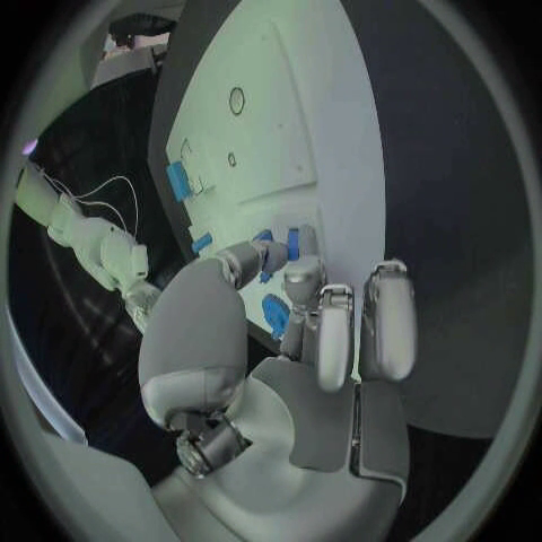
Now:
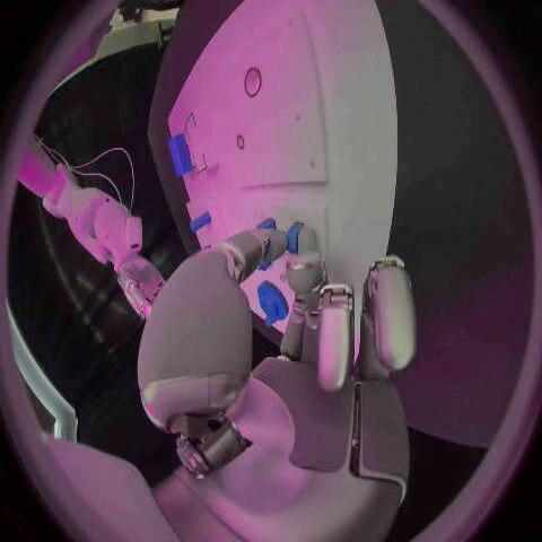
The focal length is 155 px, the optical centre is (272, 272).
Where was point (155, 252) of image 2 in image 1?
[160, 275]
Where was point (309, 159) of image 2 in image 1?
[296, 164]
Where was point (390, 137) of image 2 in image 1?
[370, 124]
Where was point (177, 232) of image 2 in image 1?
[182, 256]
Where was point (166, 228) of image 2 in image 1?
[171, 253]
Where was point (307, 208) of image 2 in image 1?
[300, 212]
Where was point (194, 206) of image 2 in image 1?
[196, 228]
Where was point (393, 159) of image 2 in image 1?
[377, 146]
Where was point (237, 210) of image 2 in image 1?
[235, 226]
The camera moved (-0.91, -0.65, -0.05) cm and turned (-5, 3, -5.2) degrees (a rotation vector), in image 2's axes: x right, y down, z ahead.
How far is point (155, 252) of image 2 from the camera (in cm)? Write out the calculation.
In image 1: (160, 275)
Lens distortion: too large to triangulate
Depth by eye ≈ 53.5 cm
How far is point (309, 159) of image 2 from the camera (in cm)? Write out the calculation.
In image 1: (296, 164)
Lens distortion: too large to triangulate
Depth by eye ≈ 10.6 cm
